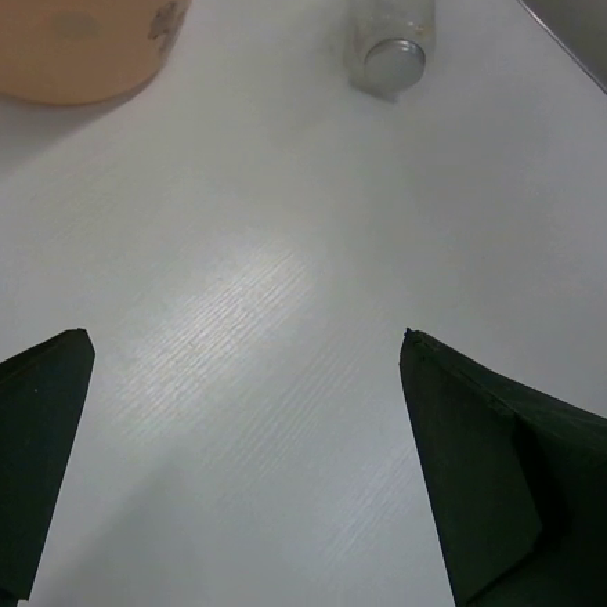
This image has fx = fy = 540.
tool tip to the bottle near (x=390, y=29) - 425 millimeters
